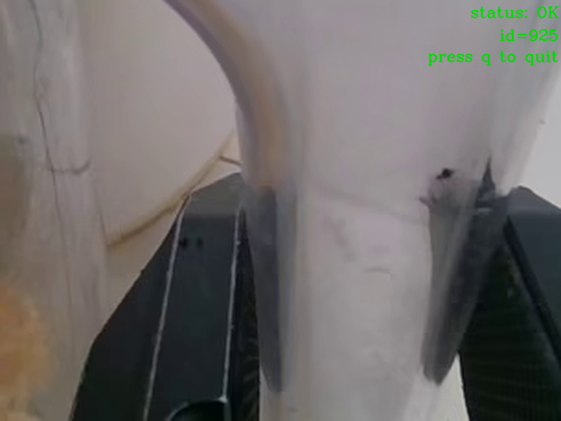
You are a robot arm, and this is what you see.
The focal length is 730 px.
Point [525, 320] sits 2.7 inches from the camera.
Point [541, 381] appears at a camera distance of 2.6 inches.
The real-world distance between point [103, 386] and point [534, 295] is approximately 1.6 inches.
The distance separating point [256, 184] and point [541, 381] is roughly 1.3 inches.
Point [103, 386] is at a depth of 2.4 inches.
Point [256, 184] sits 3.0 inches from the camera.
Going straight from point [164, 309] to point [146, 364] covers 0.2 inches.
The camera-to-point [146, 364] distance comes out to 2.5 inches.
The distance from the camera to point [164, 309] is 2.6 inches.
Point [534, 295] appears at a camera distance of 2.8 inches.
